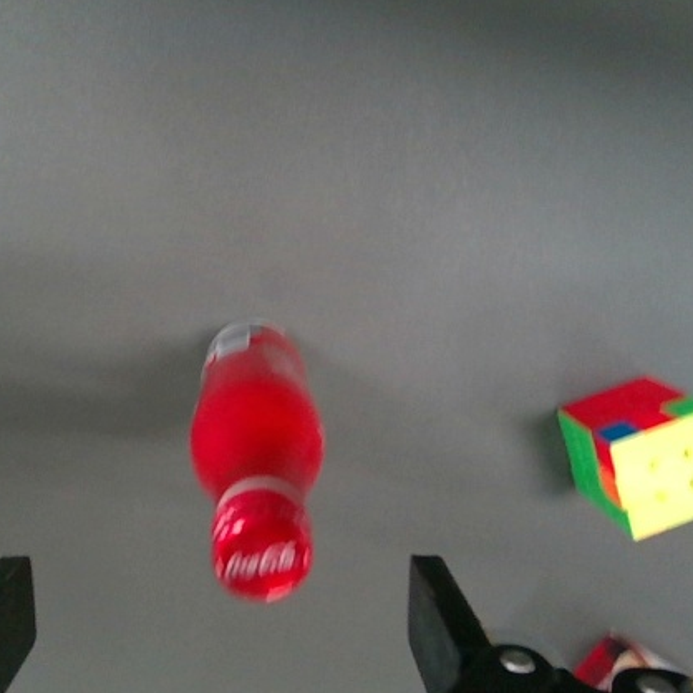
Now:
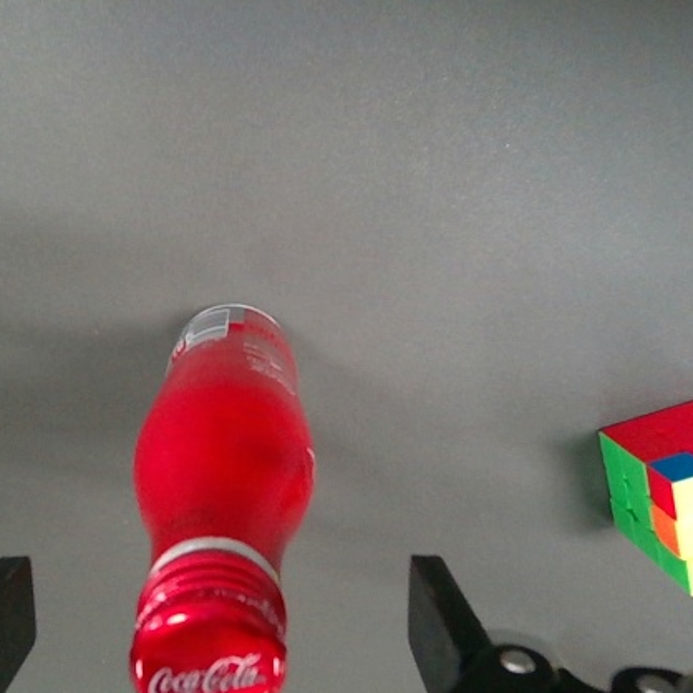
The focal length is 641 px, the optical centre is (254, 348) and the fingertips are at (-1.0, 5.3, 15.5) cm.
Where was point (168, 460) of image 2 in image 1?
[217, 436]
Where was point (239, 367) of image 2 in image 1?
[262, 369]
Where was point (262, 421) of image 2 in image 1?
[283, 407]
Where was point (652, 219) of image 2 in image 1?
[587, 233]
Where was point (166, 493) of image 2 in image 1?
[219, 458]
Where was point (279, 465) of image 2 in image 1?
[297, 436]
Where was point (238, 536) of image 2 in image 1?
[276, 475]
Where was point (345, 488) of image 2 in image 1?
[348, 470]
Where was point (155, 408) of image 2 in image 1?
[201, 402]
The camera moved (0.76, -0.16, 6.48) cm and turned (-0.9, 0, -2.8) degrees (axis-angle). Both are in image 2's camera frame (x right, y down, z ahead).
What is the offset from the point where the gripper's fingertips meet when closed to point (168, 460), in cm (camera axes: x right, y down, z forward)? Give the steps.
In image 1: (217, 436)
Lens distortion: small
Without the rotation = (217, 436) rotated by (0.9, 0, 2.8) degrees = (213, 424)
Parallax in x = 213 - 168 = 45 px
Pixels from centre = 213 - 254 = -41 px
Depth = (focal length × move right - pixels from centre × move ahead) / parallax = (641 × 0.76 - (-41) × 6.48) / 45 = (487.16 - (-265.68)) / 45 = 752.84 / 45 = 16.7 cm
Right of the camera = (x - centre x) × depth / focal length = (168 - 254) × 16.7 / 641 = -2.2 cm
Down from the camera = (y - centre y) × depth / focal length = (460 - 348) × 16.7 / 641 = 2.9 cm
Offset = (right, down, depth) - fingertips = (-2.2, 2.9, 16.7) - (-1.0, 5.3, 15.5) = (-1.2, -2.4, 1.2) cm
Between the fingers? no
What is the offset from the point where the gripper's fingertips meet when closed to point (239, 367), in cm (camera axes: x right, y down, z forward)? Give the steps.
In image 1: (262, 369)
Lens distortion: small
Without the rotation = (262, 369) rotated by (0.9, 0, 2.8) degrees = (261, 359)
Parallax in x = 261 - 239 = 22 px
Pixels from centre = 261 - 254 = 7 px
Depth = (focal length × move right - pixels from centre × move ahead) / parallax = (641 × 0.76 - 7 × 6.48) / 22 = (487.16 - 45.36) / 22 = 441.8 / 22 = 20.1 cm
Right of the camera = (x - centre x) × depth / focal length = (239 - 254) × 20.1 / 641 = -0.5 cm
Down from the camera = (y - centre y) × depth / focal length = (367 - 348) × 20.1 / 641 = 0.6 cm
Offset = (right, down, depth) - fingertips = (-0.5, 0.6, 20.1) - (-1.0, 5.3, 15.5) = (0.5, -4.7, 4.6) cm
Between the fingers? no
